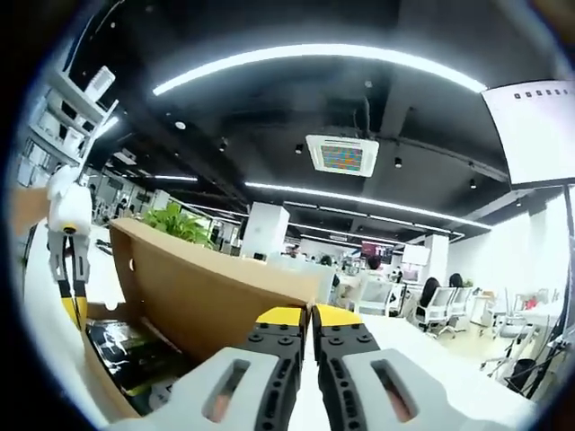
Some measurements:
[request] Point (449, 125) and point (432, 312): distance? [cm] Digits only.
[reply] 260.9
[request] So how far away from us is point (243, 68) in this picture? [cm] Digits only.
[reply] 153.6
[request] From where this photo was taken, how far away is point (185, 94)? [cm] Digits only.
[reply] 186.7
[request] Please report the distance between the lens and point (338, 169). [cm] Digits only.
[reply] 287.5
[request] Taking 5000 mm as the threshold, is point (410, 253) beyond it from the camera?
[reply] no
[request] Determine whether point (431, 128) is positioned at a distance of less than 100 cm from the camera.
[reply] no
